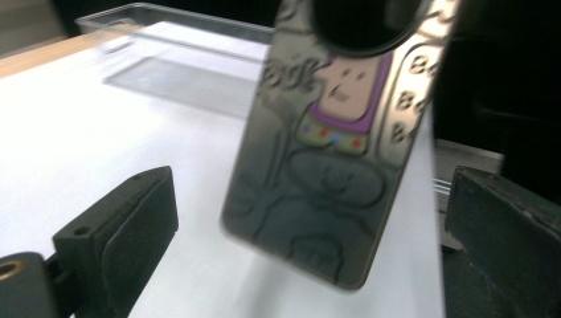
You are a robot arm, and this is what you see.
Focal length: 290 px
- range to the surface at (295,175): 14.3 cm
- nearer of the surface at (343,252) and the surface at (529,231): The surface at (529,231)
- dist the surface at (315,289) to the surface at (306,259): 6.0 cm
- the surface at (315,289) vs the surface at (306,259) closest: The surface at (306,259)
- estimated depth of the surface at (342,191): 13.6 cm
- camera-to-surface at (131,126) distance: 29.7 cm
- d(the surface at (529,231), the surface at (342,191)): 7.7 cm
